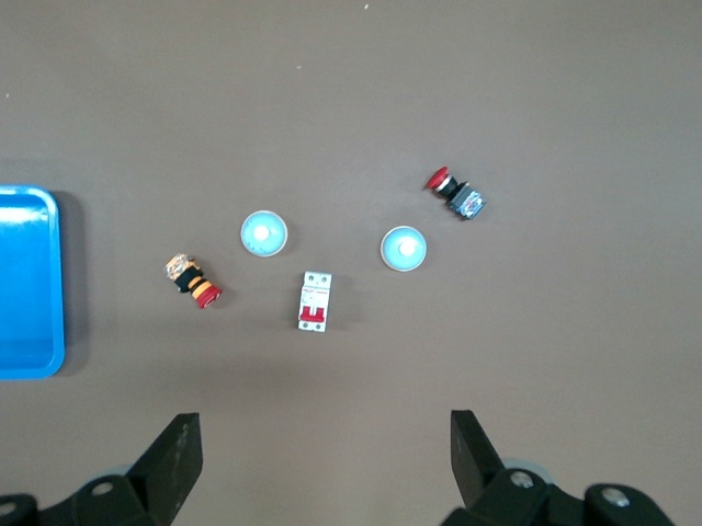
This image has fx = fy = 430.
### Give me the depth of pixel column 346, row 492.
Its depth is about 629 mm.

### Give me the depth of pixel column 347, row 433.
Its depth is about 624 mm.

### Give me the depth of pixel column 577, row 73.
Its depth is about 607 mm.

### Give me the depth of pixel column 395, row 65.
Its depth is about 599 mm.

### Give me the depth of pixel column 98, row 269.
Its depth is about 600 mm.

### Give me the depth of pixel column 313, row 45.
Its depth is about 594 mm.

